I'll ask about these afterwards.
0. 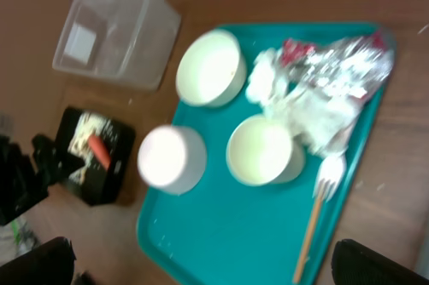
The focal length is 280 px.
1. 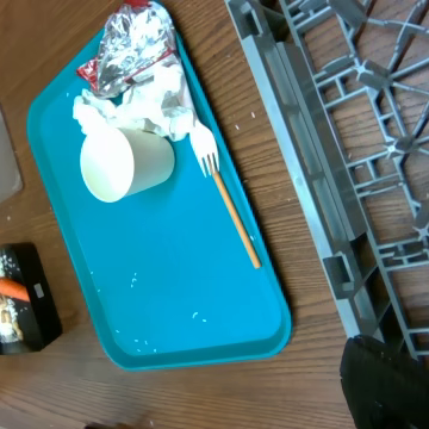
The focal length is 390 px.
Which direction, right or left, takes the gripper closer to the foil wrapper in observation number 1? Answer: left
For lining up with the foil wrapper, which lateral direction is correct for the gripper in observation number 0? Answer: right
